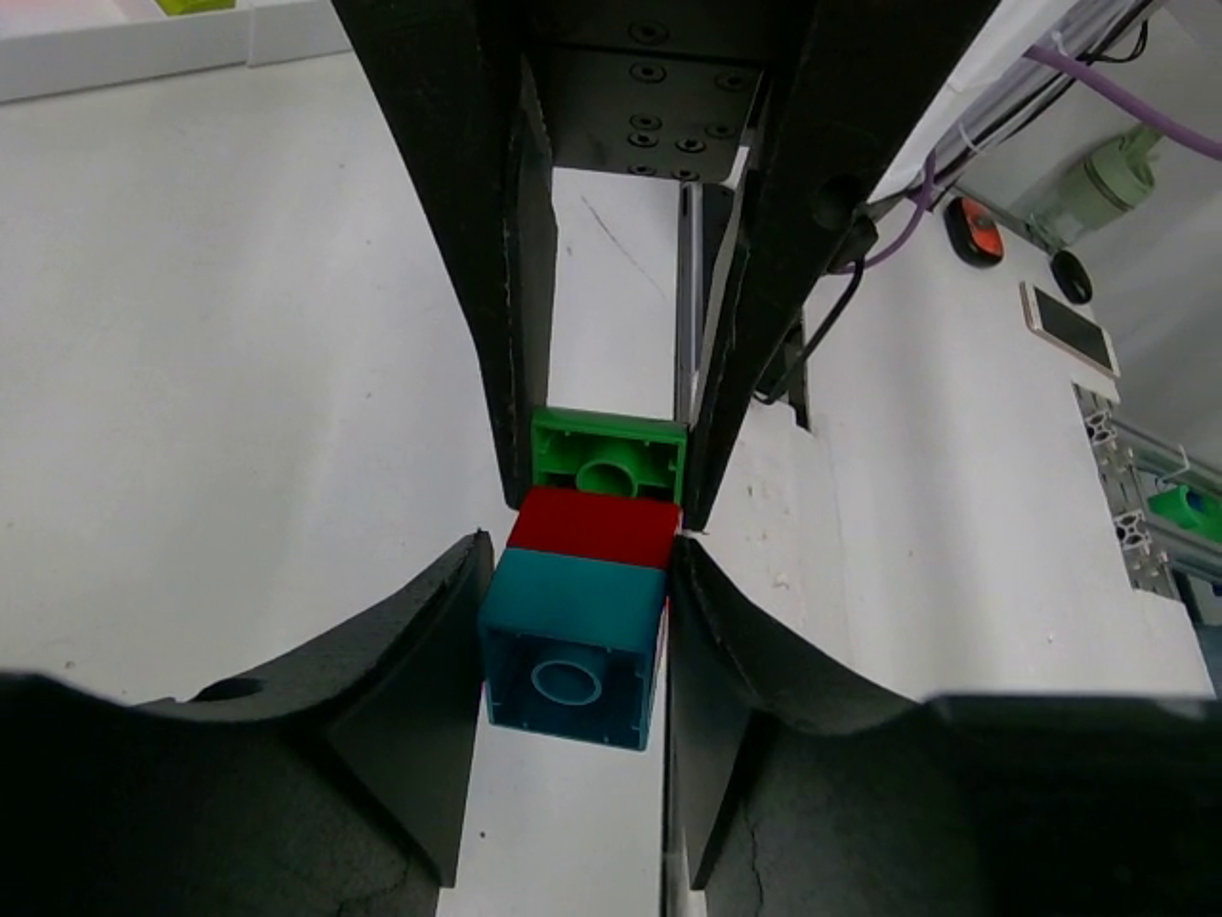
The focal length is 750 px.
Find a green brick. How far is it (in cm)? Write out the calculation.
Location: (600, 453)
Edge pixels: (534, 445), (682, 463)
Span in pixels = sqrt((682 - 534)^2 + (463 - 445)^2) = 149 px
Real span ≈ 3.0 cm
Depth = focal length * real span / span in pixels = 750 * 3.0 / 149 = 15.1 cm
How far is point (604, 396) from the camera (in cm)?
49.0
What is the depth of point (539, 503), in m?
0.148
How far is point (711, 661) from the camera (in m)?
0.088
